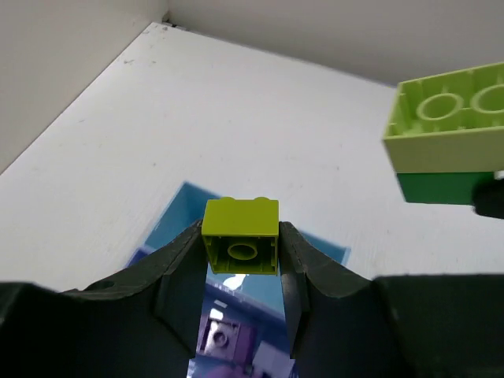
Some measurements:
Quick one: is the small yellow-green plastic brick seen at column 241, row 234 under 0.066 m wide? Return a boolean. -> true
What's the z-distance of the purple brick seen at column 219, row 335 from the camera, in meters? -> 0.272 m
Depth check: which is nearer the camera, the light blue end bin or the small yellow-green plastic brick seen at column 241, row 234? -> the small yellow-green plastic brick
